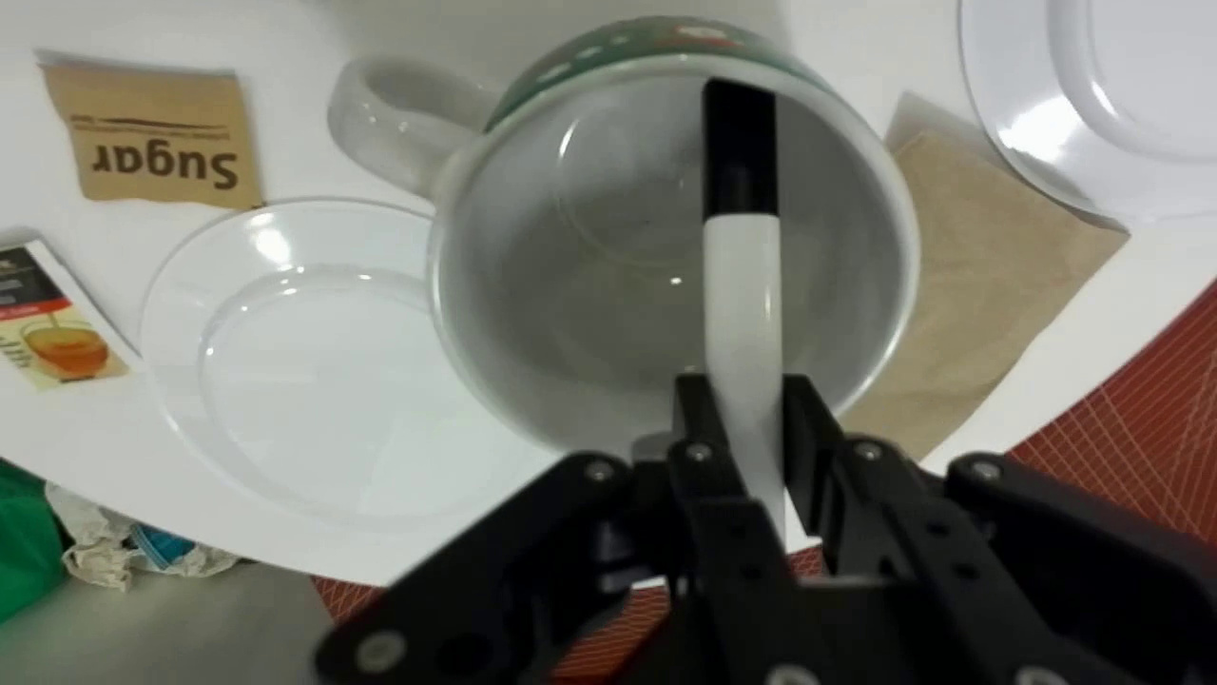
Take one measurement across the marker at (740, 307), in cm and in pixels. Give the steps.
Actual size ≈ 1.7 cm
Edge pixels: (704, 308), (782, 307)
Apparent size = √((782 − 704)² + (308 − 307)²) = 78 px
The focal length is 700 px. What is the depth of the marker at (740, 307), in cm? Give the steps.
Distance from the camera = focal length × actual size ÷ apparent size = 700 × 1.7 ÷ 78 = 15.3 cm
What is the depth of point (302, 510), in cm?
33.4
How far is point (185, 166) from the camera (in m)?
0.231
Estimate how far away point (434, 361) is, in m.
0.279
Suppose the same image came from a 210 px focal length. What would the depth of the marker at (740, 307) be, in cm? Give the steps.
Distance from the camera = focal length × actual size ÷ apparent size = 210 × 1.7 ÷ 78 = 4.6 cm
